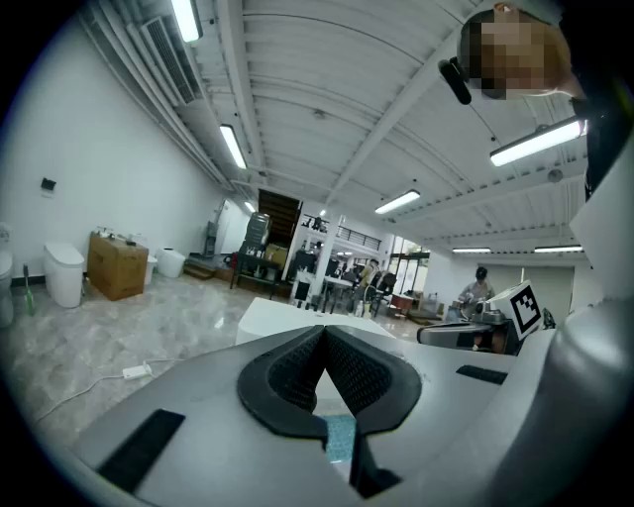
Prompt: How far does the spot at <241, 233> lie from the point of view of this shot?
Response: Estimated at 562 centimeters.

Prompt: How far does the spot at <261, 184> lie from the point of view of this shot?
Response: Estimated at 360 centimeters.

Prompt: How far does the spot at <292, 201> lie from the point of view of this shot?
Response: Estimated at 438 centimeters.

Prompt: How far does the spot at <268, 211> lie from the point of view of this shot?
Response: Estimated at 463 centimeters.

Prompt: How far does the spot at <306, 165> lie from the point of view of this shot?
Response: Estimated at 276 centimeters.

